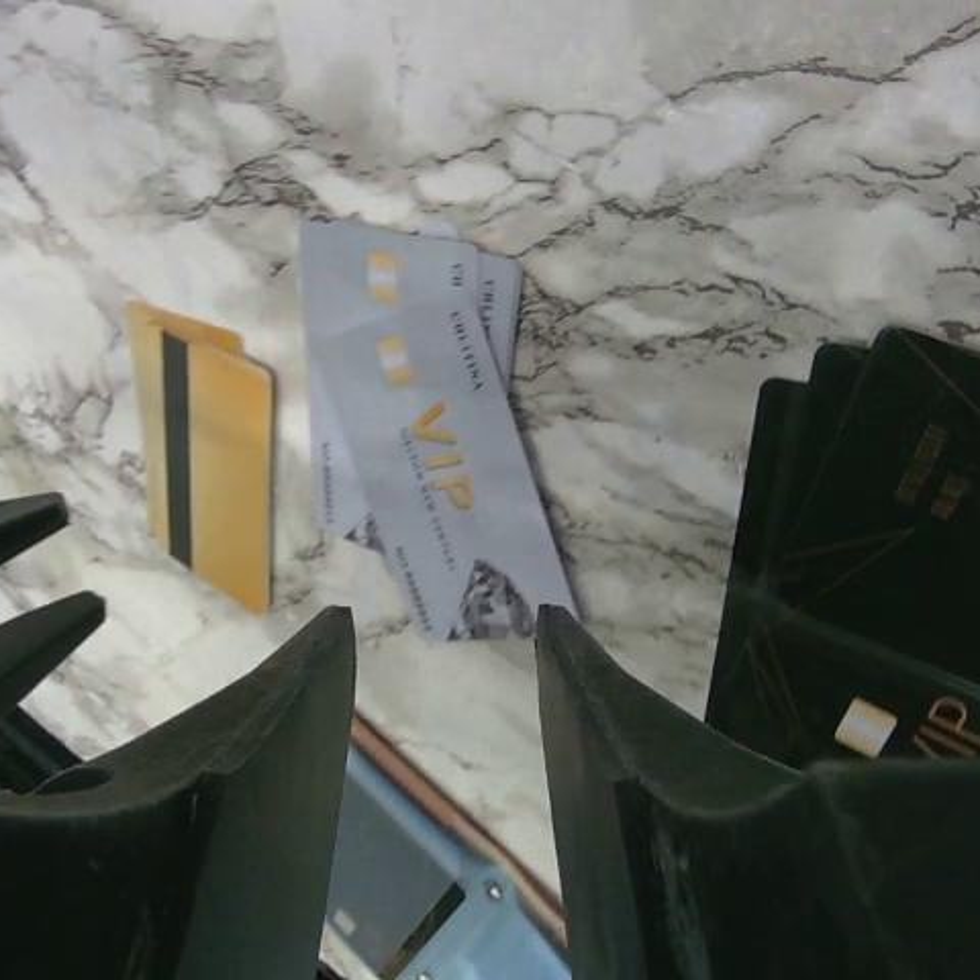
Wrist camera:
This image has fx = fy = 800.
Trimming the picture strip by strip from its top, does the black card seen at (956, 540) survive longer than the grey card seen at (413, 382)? yes
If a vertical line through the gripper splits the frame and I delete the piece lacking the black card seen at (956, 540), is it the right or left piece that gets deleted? left
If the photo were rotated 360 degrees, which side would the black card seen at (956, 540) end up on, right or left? right
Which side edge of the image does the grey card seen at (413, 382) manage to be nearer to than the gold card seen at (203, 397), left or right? right
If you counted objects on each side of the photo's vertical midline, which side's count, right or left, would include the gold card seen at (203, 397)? left
